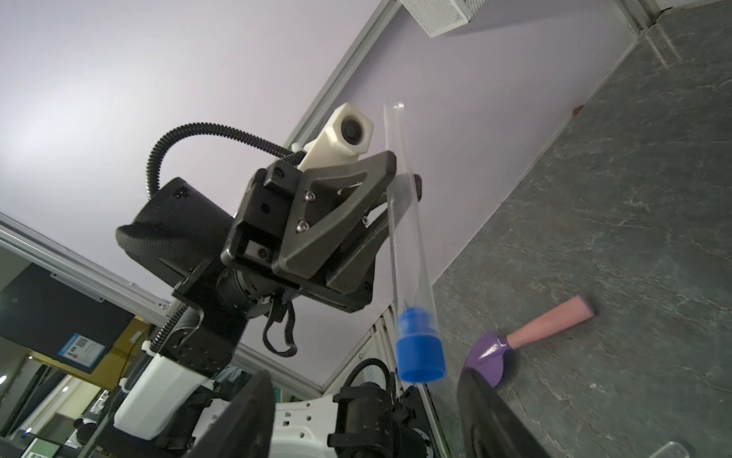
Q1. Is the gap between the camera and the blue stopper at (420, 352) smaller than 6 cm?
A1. nope

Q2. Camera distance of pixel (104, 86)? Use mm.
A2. 498 mm

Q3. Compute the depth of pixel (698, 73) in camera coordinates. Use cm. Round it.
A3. 41 cm

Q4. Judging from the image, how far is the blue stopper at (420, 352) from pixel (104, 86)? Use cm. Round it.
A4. 66 cm

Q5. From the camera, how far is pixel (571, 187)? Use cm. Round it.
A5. 48 cm

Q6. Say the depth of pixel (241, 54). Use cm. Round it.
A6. 50 cm

